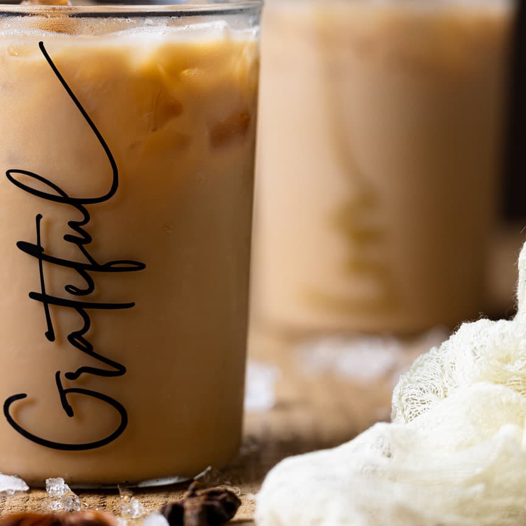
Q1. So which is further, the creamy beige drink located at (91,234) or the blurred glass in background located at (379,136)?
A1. The blurred glass in background.

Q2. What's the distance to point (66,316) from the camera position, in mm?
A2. 449 mm.

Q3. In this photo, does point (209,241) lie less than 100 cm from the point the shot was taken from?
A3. Yes.

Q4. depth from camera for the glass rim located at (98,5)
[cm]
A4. 46 cm.

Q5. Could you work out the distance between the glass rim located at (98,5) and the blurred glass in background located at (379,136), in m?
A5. 0.18 m.

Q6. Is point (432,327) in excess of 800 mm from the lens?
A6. No.

